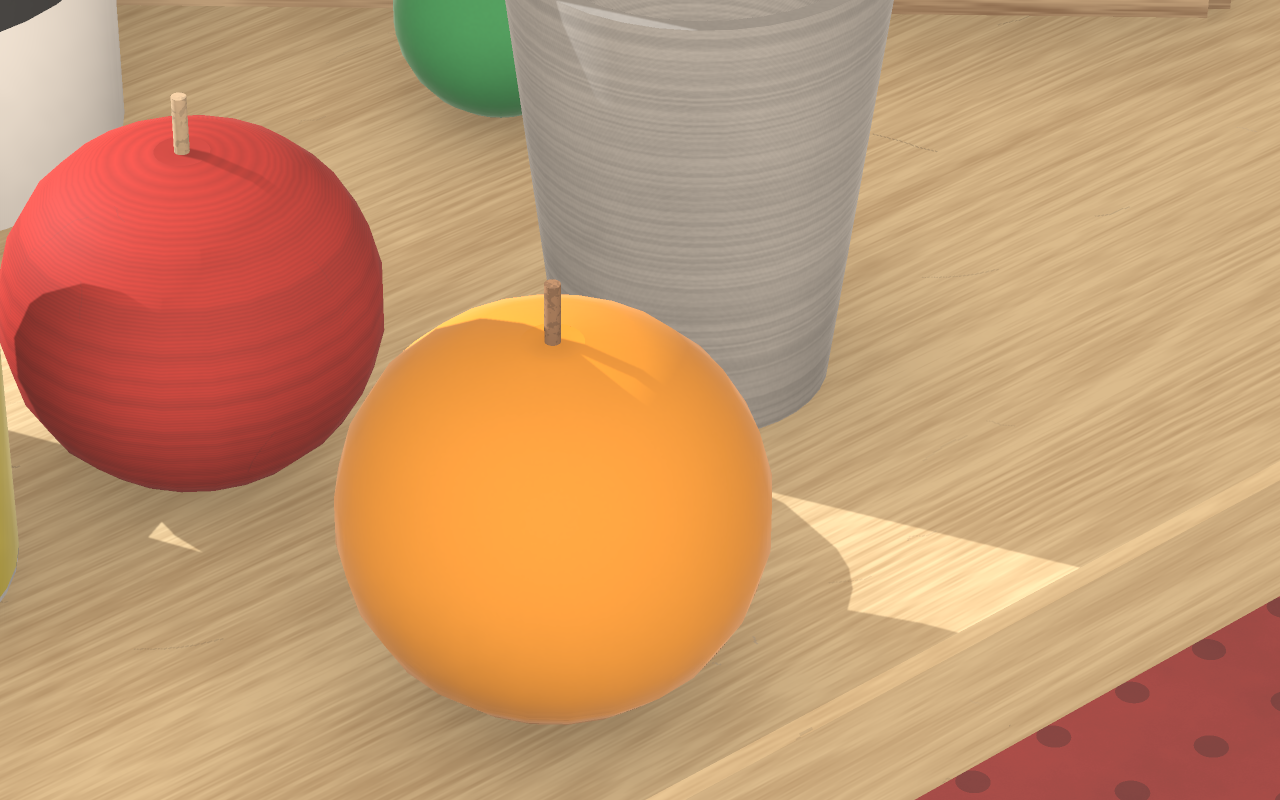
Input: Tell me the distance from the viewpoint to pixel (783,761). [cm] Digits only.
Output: 66.3
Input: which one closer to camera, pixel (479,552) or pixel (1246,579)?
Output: pixel (479,552)
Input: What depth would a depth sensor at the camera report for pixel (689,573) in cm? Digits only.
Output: 63.1
